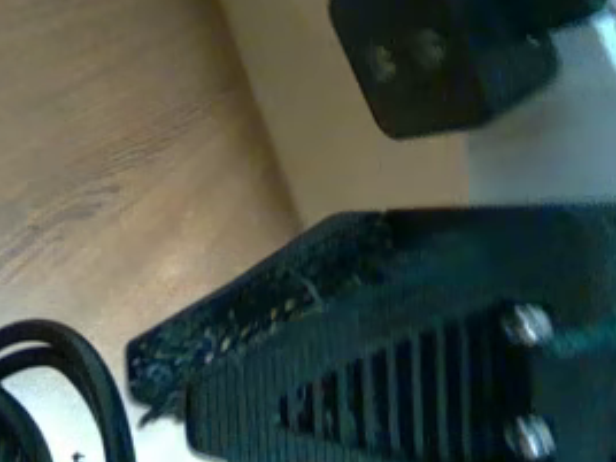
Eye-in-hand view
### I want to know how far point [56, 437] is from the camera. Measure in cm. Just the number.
44.5

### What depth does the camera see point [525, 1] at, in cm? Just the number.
18.0

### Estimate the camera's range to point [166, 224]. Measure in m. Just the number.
0.641

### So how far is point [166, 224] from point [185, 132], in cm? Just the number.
11.3

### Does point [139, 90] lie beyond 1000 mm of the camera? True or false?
false

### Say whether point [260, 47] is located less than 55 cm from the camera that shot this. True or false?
false

